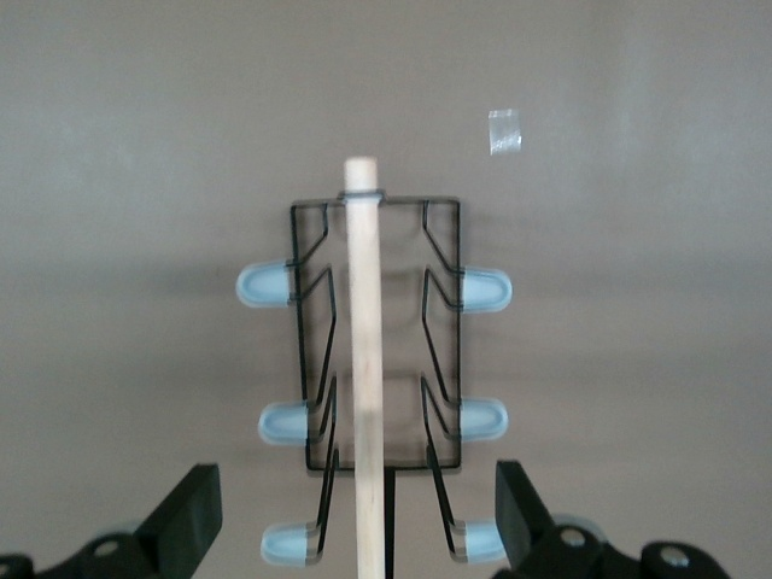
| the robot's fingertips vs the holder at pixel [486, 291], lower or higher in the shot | lower |
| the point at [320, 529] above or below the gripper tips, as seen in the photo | below |
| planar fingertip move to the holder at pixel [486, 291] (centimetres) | right 5.9, up 5.8 |
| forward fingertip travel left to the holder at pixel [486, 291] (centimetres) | 7.6 |
